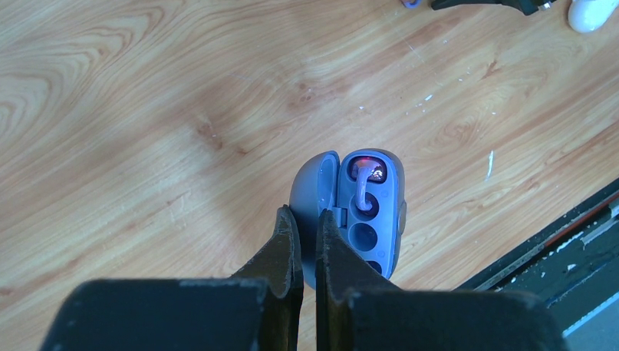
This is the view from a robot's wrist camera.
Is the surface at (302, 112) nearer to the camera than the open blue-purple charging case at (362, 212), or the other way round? open blue-purple charging case at (362, 212)
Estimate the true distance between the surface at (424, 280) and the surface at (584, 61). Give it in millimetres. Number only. 296
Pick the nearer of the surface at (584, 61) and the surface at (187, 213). surface at (187, 213)
